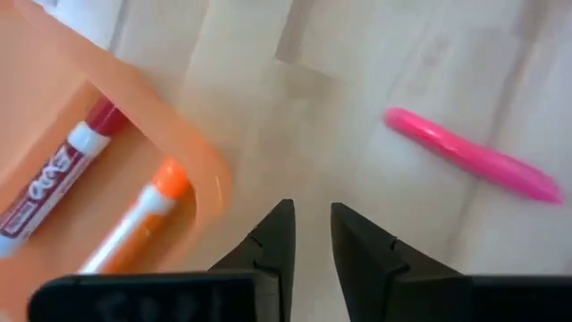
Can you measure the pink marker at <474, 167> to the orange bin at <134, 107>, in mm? 183 millimeters
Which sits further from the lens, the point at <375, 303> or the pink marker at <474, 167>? The pink marker at <474, 167>
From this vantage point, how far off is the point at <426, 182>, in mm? 150 millimeters
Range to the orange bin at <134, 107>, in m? 0.16 meters
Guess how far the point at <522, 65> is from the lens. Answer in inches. 6 inches
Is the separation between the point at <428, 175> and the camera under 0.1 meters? Nope
